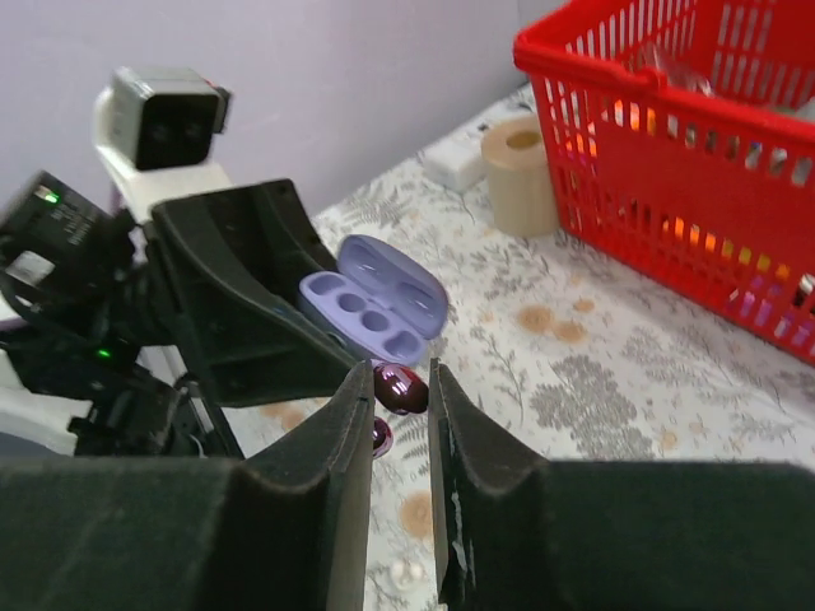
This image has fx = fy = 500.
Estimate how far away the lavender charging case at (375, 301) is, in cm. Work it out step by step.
Real span ≈ 5.4 cm
Opposite edges: (334, 272), (427, 339)
Span in pixels = √((427 − 334)² + (339 − 272)²) = 115 px
Depth = focal length × real span / span in pixels = 500 × 5.4 / 115 = 23.5 cm
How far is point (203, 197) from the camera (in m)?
0.229
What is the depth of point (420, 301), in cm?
21.5
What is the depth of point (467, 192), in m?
0.717
